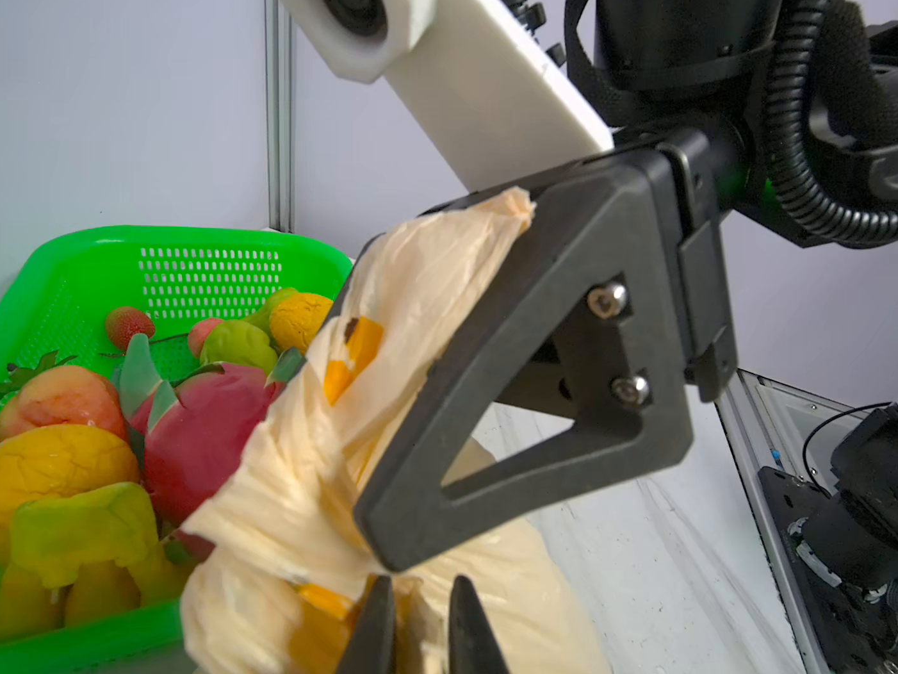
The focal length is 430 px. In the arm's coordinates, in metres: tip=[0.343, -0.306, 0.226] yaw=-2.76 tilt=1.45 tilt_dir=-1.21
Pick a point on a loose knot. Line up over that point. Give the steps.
Loose knot: pixel (290, 496)
Going straight down, the gripper lands at: (423, 606)
Offset right in the image ≈ -0.029 m
Offset up in the image ≈ 0.005 m
Image right, in the arm's axes = (cos(yaw), sin(yaw)) = (cos(-2.76), sin(-2.76)) = (-0.928, -0.372)
Image up, in the arm's axes = (-sin(yaw), cos(yaw)) = (0.372, -0.928)
Move = offset right · image right + offset up · image up = -0.029 · (-0.928, -0.372) + 0.005 · (0.372, -0.928) = (0.029, 0.006) m
Target = tip + move = (0.343, -0.306) + (0.029, 0.006) = (0.372, -0.300) m
Length of the move = √(0.029² + 0.006²) = 0.030 m
Lined up before the move (within 0.02 m)? 0.030 ≥ 0.02, so no
